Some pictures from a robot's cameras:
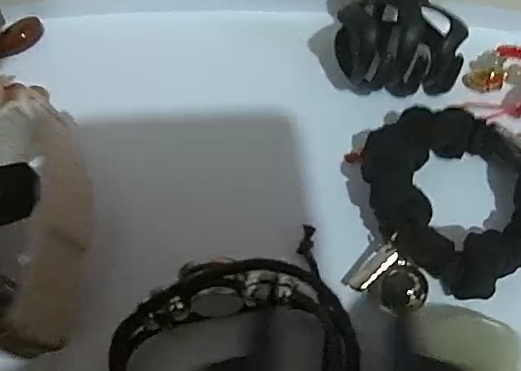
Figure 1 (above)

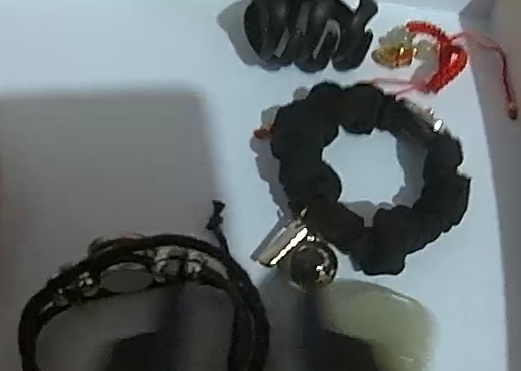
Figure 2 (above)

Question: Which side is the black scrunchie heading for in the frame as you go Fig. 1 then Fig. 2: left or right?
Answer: left

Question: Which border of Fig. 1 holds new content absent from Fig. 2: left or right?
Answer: left

